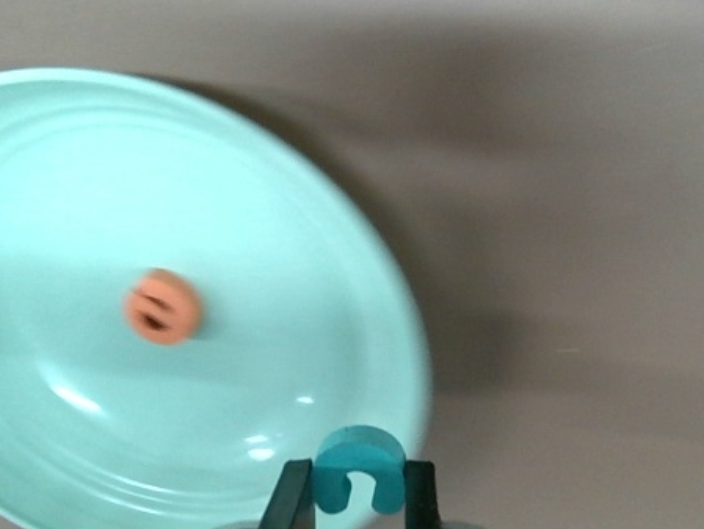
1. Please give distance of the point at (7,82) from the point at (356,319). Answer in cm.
approx 12.3 cm
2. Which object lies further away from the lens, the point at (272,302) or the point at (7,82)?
The point at (272,302) is the more distant one.
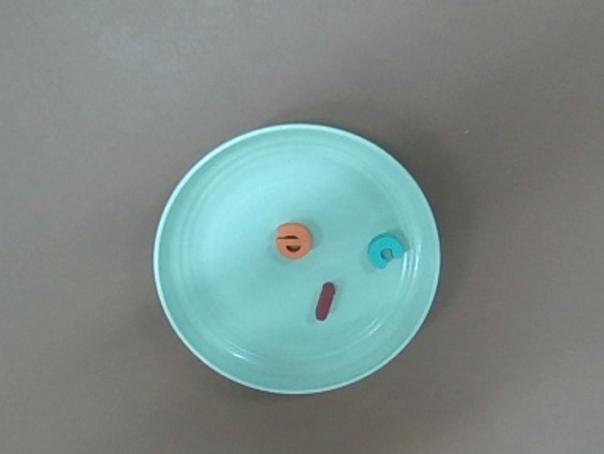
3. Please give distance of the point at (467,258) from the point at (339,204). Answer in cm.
approx 10.8 cm
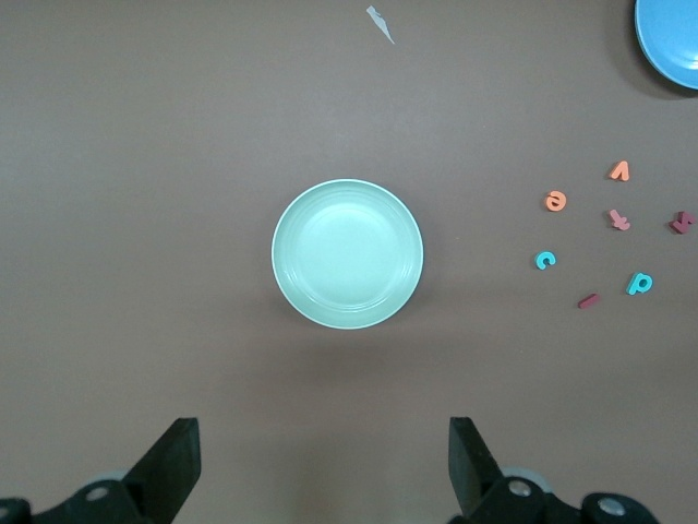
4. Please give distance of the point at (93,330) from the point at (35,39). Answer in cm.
approx 39.1 cm
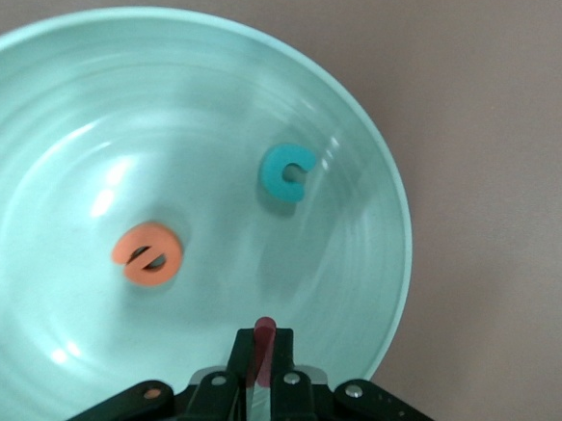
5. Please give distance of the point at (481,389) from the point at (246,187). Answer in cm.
approx 19.8 cm
